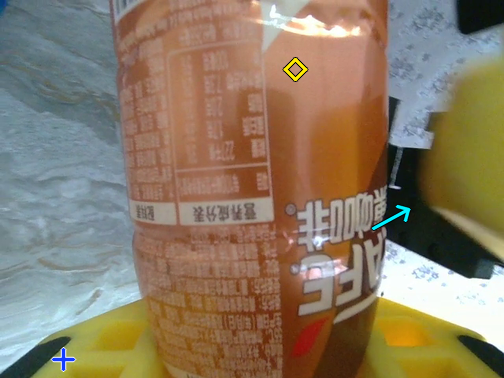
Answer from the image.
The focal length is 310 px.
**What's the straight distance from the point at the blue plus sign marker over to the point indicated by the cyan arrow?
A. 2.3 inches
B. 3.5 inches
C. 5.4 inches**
C.

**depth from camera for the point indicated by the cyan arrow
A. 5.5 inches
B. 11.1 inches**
A.

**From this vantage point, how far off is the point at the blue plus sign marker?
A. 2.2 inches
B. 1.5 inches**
A.

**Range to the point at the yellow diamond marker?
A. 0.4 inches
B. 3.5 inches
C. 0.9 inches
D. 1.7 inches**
D.

